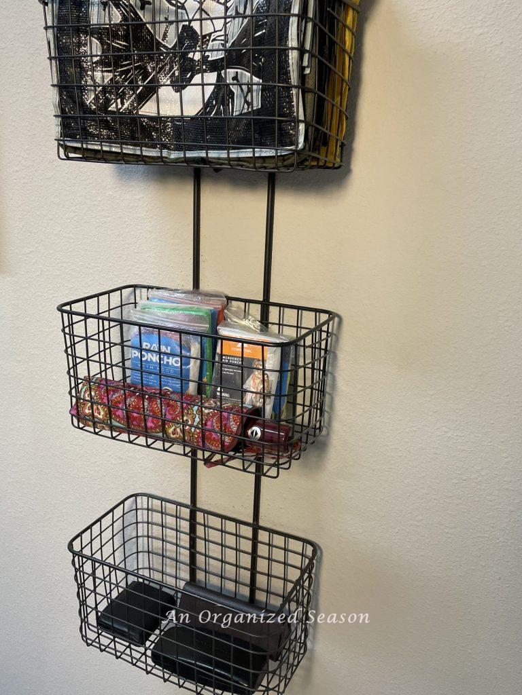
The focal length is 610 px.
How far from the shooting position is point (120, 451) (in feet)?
4.02

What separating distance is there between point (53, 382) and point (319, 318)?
0.61 metres

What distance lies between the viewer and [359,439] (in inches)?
38.7

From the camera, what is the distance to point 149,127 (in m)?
0.85

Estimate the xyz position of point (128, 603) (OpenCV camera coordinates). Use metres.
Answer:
(-0.24, 0.46, 1.09)

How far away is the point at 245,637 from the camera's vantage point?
3.33 feet

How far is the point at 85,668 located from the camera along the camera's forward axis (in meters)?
1.43

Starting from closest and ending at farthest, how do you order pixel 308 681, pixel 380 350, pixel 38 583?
pixel 380 350, pixel 308 681, pixel 38 583

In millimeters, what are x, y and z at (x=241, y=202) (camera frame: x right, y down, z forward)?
(-31, -232, 982)

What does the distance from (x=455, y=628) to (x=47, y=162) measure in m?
1.07

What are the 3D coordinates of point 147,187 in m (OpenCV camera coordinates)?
(-0.19, -0.28, 1.06)

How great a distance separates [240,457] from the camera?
33.8 inches

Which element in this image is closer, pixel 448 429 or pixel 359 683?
pixel 448 429

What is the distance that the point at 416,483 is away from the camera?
3.14ft

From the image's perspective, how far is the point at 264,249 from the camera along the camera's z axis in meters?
0.98

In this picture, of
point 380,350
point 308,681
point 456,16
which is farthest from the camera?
point 308,681

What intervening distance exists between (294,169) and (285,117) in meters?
0.06

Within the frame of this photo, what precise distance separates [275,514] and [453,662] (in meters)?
0.37

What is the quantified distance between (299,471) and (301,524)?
0.33 feet

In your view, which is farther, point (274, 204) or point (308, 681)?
point (308, 681)

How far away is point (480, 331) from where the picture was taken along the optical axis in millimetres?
867

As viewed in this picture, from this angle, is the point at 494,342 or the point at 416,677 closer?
the point at 494,342

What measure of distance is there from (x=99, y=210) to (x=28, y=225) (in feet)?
0.57
